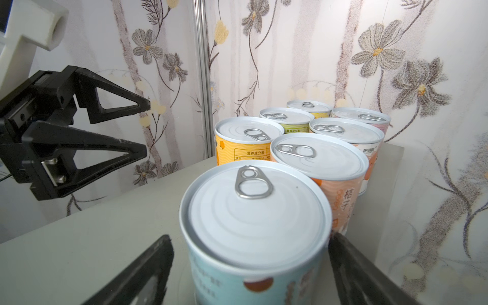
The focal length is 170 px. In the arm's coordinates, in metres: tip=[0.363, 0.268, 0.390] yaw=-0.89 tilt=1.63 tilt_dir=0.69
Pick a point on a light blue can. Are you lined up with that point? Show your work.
Light blue can: pixel (256, 213)
Going straight down, the gripper lands at: (248, 244)
Offset right in the image ≈ 0.004 m
Offset up in the image ≈ -0.002 m
Image right, in the arm's axes = (cos(yaw), sin(yaw)) = (cos(-0.89), sin(-0.89)) = (0.629, -0.777)
Image up, in the arm's axes = (-sin(yaw), cos(yaw)) = (0.777, 0.629)
Move = offset right × image right + offset up × image up = 0.004 × (0.629, -0.777) + (-0.002) × (0.777, 0.629) = (0.001, -0.004) m
Target = tip + move = (0.363, 0.268) + (0.001, -0.004) = (0.364, 0.264) m
Length of the move = √(0.001² + (-0.004)²) = 0.004 m
Lined up (within 0.02 m)? 0.004 < 0.02, so yes
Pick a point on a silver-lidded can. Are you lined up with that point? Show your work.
Silver-lidded can: pixel (373, 118)
Going straight down, the gripper lands at: (248, 244)
Offset right in the image ≈ 0.173 m
Offset up in the image ≈ 0.167 m
Image right, in the arm's axes = (cos(yaw), sin(yaw)) = (cos(-0.89), sin(-0.89)) = (0.629, -0.777)
Image up, in the arm's axes = (-sin(yaw), cos(yaw)) = (0.777, 0.629)
Move = offset right × image right + offset up × image up = 0.173 × (0.629, -0.777) + 0.167 × (0.777, 0.629) = (0.239, -0.029) m
Target = tip + move = (0.363, 0.268) + (0.239, -0.029) = (0.602, 0.239) m
Length of the move = √(0.239² + (-0.029)²) = 0.241 m
Lined up (within 0.02 m)? 0.241 ≥ 0.02, so no
